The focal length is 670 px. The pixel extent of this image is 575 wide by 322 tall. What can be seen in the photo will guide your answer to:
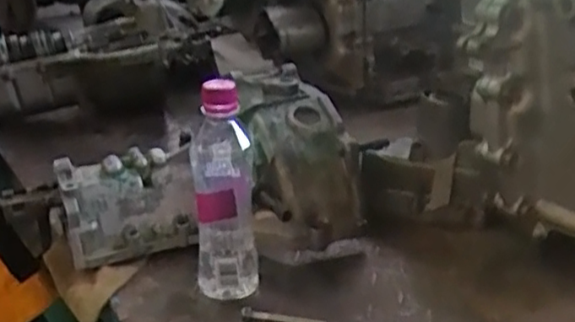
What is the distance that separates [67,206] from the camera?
0.622m

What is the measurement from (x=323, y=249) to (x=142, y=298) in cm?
18.6

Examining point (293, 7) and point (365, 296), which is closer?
point (365, 296)

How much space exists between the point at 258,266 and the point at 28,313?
46.8 cm

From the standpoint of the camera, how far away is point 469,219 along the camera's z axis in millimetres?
737

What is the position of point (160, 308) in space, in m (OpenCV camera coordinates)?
(-0.117, 0.137, 0.615)

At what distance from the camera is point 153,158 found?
0.685m

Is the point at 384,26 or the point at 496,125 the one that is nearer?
the point at 496,125

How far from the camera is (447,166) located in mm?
746

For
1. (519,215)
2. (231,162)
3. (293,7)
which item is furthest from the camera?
(293,7)

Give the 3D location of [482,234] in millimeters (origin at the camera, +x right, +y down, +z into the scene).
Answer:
(214, 81, 724)

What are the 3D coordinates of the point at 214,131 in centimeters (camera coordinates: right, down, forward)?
(-6.1, -2.5, 56.3)

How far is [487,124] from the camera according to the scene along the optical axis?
0.616 metres

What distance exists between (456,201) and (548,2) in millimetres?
264

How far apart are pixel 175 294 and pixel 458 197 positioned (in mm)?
330

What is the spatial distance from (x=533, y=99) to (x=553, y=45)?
0.052m

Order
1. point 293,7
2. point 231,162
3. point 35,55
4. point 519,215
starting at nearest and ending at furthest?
1. point 231,162
2. point 519,215
3. point 35,55
4. point 293,7

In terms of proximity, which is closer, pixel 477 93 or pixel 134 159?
pixel 477 93

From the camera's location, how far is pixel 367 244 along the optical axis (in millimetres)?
702

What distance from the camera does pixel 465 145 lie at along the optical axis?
739 millimetres

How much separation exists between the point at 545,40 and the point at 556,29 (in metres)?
0.015

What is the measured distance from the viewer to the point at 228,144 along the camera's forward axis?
0.585 metres

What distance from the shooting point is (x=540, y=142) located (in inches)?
23.81
